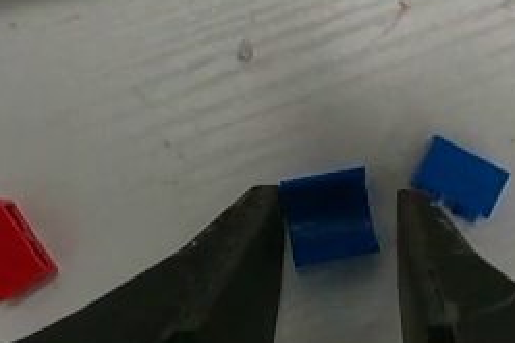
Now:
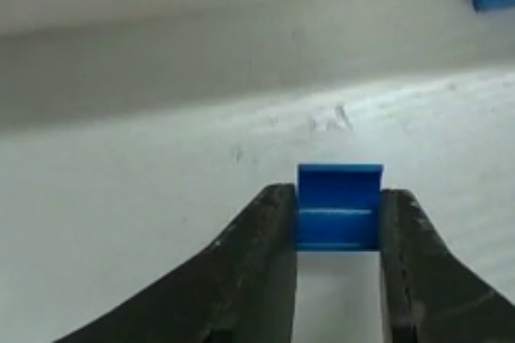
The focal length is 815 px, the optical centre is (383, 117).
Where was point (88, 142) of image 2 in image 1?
out of view
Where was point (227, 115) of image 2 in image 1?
out of view
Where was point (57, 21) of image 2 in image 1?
out of view
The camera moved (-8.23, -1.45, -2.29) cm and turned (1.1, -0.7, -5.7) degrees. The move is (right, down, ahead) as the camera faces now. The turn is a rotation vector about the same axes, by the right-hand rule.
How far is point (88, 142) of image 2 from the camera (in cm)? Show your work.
Same point in image 1: out of view, so can't triangulate
Depth by eye ≈ 16.7 cm
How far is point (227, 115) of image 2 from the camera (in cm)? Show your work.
Same point in image 1: out of view, so can't triangulate
Depth by eye ≈ 17.1 cm
